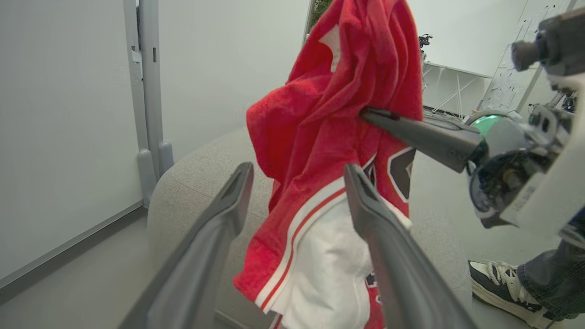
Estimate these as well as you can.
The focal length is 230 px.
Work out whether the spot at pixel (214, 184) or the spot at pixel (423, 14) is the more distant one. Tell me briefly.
Probably the spot at pixel (423, 14).

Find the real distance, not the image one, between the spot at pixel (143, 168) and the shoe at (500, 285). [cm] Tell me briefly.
~107.2 centimeters

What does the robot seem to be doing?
Handling or folding a garment

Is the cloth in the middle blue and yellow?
No, it's mainly red and white

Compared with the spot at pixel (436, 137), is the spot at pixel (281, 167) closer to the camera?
nope

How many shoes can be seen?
One

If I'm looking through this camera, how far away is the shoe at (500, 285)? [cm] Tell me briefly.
Looks like 63.2 centimeters.

